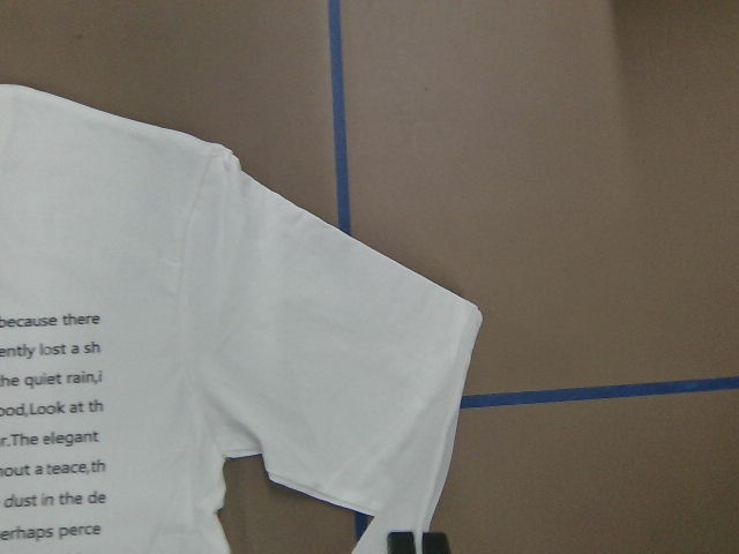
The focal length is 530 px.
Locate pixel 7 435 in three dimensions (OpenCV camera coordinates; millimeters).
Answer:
(-279, 123, 408)

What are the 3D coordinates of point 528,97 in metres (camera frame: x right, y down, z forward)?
(0.136, -0.154, 0.463)

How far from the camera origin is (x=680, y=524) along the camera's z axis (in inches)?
16.99

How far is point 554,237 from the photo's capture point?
45.1 cm

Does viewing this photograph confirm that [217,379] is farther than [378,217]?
No

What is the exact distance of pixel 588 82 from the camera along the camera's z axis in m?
0.47

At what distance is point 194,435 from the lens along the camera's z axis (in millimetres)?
409

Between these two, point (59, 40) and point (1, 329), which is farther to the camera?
point (59, 40)

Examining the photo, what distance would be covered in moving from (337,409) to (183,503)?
0.446 feet

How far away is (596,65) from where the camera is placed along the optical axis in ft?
1.54

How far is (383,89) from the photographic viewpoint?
45.8cm

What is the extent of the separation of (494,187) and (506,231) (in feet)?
0.13

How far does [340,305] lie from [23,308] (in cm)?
25.0

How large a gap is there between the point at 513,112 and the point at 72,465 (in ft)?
1.50

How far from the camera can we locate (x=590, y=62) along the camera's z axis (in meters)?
0.47

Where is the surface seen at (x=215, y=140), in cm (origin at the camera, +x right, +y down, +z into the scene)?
(-13.0, -11.3, 44.7)

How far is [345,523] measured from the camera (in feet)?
1.38

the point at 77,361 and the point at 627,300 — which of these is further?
the point at 627,300

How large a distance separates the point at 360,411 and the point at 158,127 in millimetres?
288

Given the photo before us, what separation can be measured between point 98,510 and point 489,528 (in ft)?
0.99

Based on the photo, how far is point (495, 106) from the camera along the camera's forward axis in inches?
18.14
